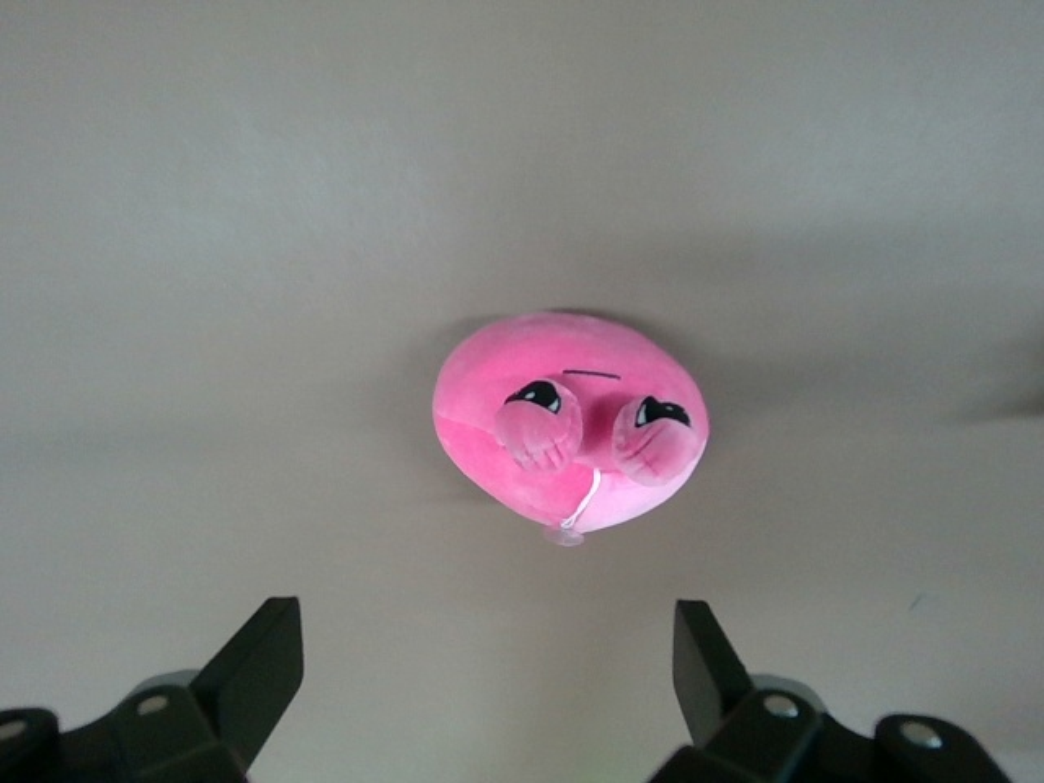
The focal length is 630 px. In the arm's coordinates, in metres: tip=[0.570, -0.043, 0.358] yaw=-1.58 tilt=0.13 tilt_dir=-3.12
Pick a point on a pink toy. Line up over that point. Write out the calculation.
Pink toy: at (563, 411)
Going straight down, the gripper lands at: (505, 446)
Error right in the picture ~ 0.031 m
Error up in the picture ~ 0.016 m
Picture right, in the arm's axes = (cos(yaw), sin(yaw)) = (cos(-1.58), sin(-1.58)) = (-0.009, -1.000)
Picture up, in the arm's axes = (-sin(yaw), cos(yaw)) = (1.000, -0.009)
Move = error right * picture right + error up * picture up = 0.031 * (-0.009, -1.000) + 0.016 * (1.000, -0.009) = (0.016, -0.031) m
Goal = tip + move = (0.570, -0.043) + (0.016, -0.031) = (0.586, -0.074) m
Distance to move = sqrt(0.016**2 + (-0.031)**2) = 0.035 m
Lined up before the move (within 0.02 m)? 0.035 >= 0.02, so no
